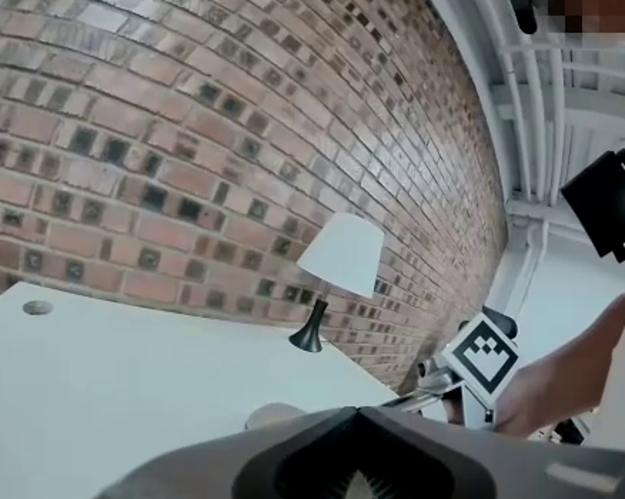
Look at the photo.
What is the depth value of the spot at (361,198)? The depth is 0.684 meters.
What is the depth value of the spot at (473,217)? The depth is 1.265 meters.
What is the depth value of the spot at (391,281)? The depth is 0.867 meters.
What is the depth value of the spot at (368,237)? The depth is 0.496 meters.
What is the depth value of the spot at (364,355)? The depth is 0.872 meters.
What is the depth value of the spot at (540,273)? The depth is 1.818 meters.
